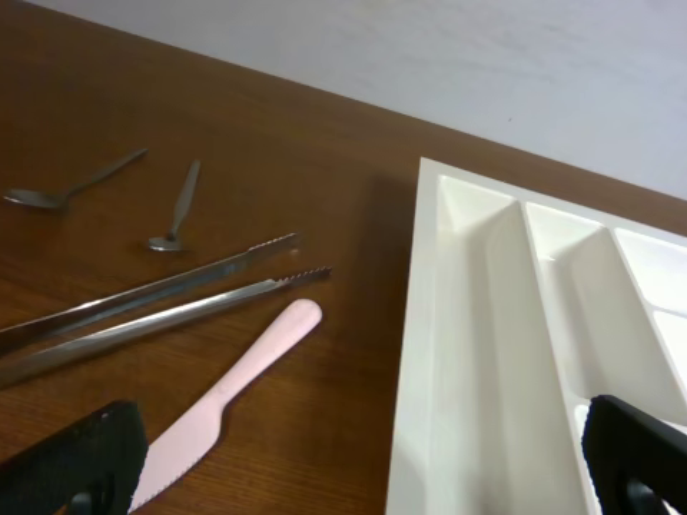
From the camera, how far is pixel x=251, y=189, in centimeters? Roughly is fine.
Approximately 40 centimeters
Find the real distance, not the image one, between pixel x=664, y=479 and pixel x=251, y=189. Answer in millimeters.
Approximately 367 millimeters
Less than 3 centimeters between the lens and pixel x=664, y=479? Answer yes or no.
No
